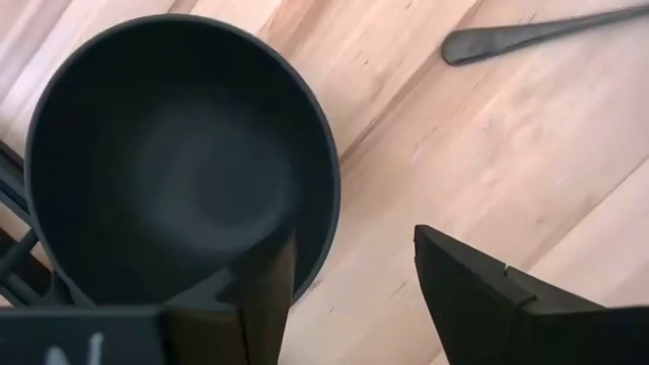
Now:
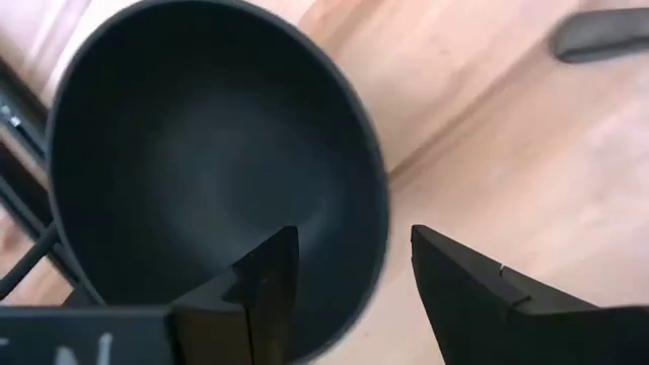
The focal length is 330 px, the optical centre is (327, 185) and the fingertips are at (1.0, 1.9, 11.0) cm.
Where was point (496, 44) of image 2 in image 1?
[403, 54]
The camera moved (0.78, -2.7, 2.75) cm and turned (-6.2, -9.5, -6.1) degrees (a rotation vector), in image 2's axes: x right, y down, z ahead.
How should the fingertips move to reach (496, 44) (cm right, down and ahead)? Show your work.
Same point in image 1: (403, 54)
Lens distortion: small
Without the rotation = (403, 54) rotated by (6.2, 9.5, 6.1) degrees = (487, 14)
Shift in y = 14 − 44 = -30 px
Pixels from centre = 14 − 185 = -171 px
Depth = (focal length × move down − pixels from centre × move ahead) ÷ shift = (330 × (-2.7) − (-171) × 2.75) ÷ (-30) = (-891 − (-470.25)) ÷ (-30) = -420.75 ÷ (-30) = 14.0 cm
Right of the camera ≈ 7.3 cm
Down from the camera ≈ -6.1 cm
From the fingertips = (right, down, depth) − fingertips = (7.3, -6.1, 14.0) − (1.0, 1.9, 11.0) = (6.3, -8.0, 3.0) cm
Would closing now pinch that exact spot? no
